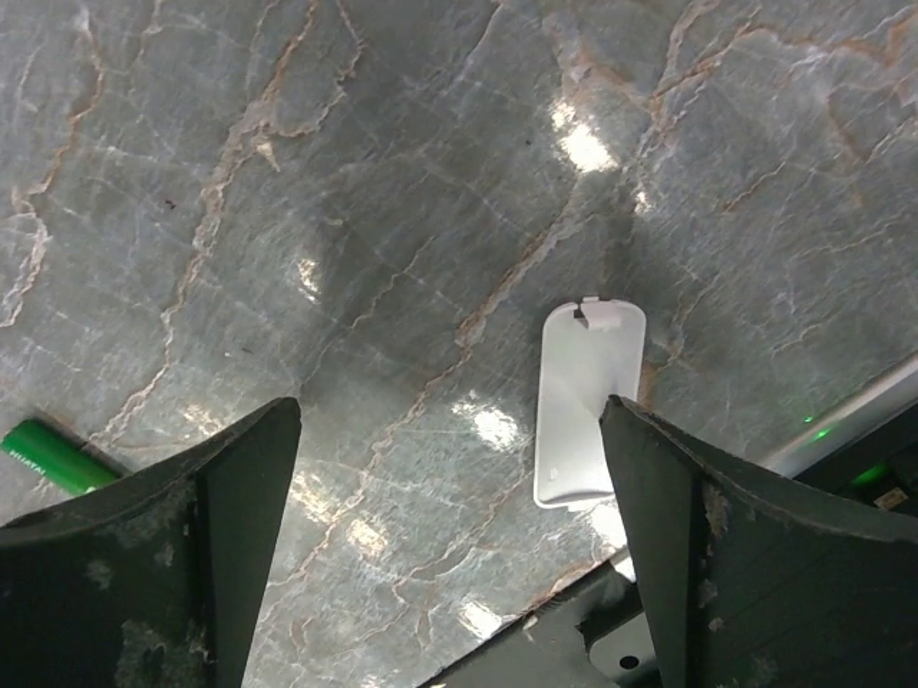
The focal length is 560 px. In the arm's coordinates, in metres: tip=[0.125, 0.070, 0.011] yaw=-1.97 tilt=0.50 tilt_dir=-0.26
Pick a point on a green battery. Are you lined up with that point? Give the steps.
Green battery: pixel (30, 443)
Going straight down, the gripper lands at: (449, 402)
Offset right in the image ≈ -0.119 m
Offset up in the image ≈ -0.011 m
Image right, in the arm's axes = (cos(yaw), sin(yaw)) = (cos(-1.97), sin(-1.97)) = (-0.389, -0.921)
Image up, in the arm's axes = (-sin(yaw), cos(yaw)) = (0.921, -0.389)
Move = offset right * image right + offset up * image up = -0.119 * (-0.389, -0.921) + (-0.011) * (0.921, -0.389) = (0.036, 0.114) m
New position = tip + move = (0.125, 0.070) + (0.036, 0.114) = (0.161, 0.184) m
Length of the move = sqrt(0.036^2 + 0.114^2) = 0.120 m
Lined up (within 0.02 m)? 0.120 >= 0.02, so no
